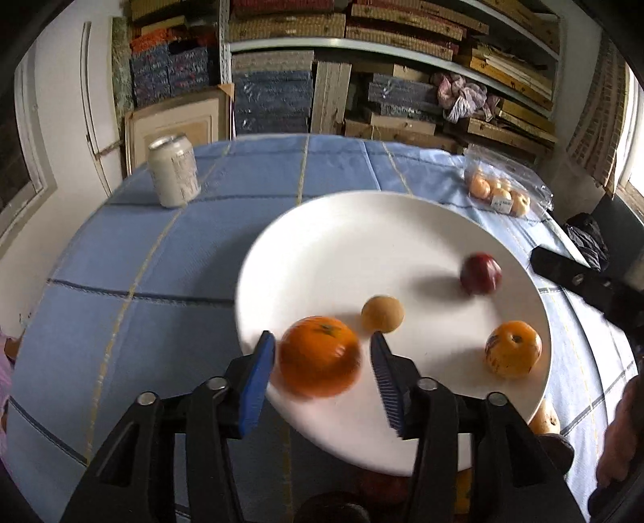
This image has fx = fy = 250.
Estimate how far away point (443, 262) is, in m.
0.23
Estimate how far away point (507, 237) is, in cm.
28.3
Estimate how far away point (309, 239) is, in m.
0.22
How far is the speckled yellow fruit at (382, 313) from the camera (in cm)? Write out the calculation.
Physical span: about 2.9 cm
Endpoints: (361, 311), (404, 317)
Apparent span = sqrt((404 - 361)^2 + (317 - 311)^2) = 43 px
Depth = focal length * physical span / apparent span = 250 * 2.9 / 43 = 16.9 cm
